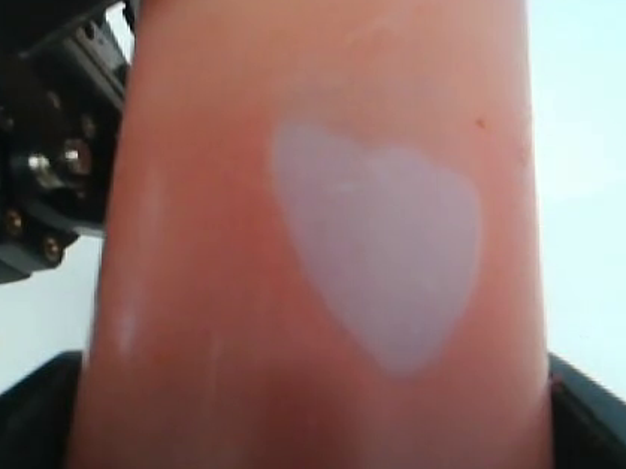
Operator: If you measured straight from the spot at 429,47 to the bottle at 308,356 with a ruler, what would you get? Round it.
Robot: 5 cm
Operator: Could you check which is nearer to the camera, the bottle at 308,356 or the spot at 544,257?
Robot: the bottle at 308,356
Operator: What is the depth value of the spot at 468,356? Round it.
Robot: 9 cm
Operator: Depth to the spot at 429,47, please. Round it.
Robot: 10 cm
